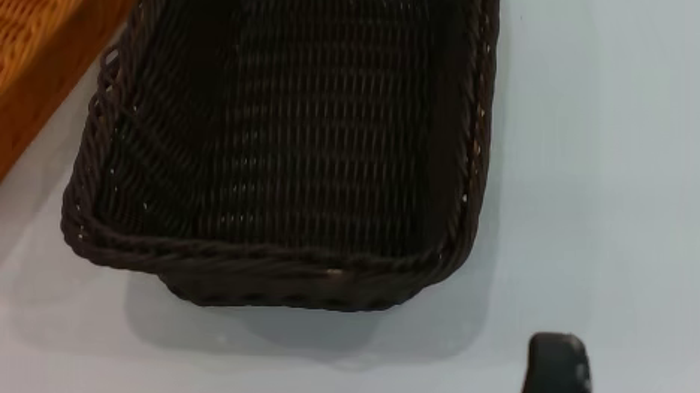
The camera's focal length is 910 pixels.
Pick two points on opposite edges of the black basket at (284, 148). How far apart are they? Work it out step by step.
Actual span ≈ 20.1 cm
Edge pixels: (118, 44), (489, 117)
Span in pixels = √((489 − 118)² + (117 − 44)²) = 378 px
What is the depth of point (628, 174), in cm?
55.9
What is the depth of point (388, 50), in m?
0.600
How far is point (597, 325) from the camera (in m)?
0.506
